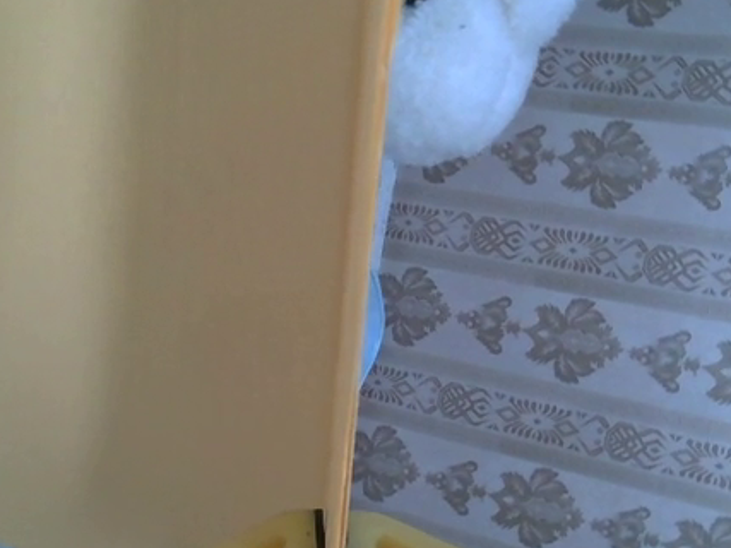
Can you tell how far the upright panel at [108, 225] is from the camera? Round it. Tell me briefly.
The camera is 11 cm from the upright panel at [108, 225].
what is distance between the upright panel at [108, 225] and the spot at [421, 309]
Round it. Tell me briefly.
approx 48 cm
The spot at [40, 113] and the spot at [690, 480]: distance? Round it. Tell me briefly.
Approximately 54 cm.
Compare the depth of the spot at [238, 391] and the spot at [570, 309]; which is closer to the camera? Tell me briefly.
The nearer one is the spot at [238, 391].
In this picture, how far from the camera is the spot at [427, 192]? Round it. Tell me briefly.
The camera is 58 cm from the spot at [427, 192].
